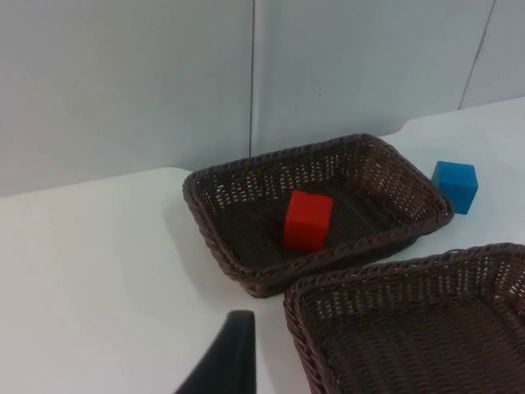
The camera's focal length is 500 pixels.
closest to cam between the blue cube located at 454,180 and the red cube located at 308,215?
the red cube

Grasp planning: width of the red cube located at 308,215? Report lengths in centimeters.
4.8 cm

distance the blue cube located at 454,180 and the red cube located at 308,215
Report lengths in centimeters.
22.6 cm

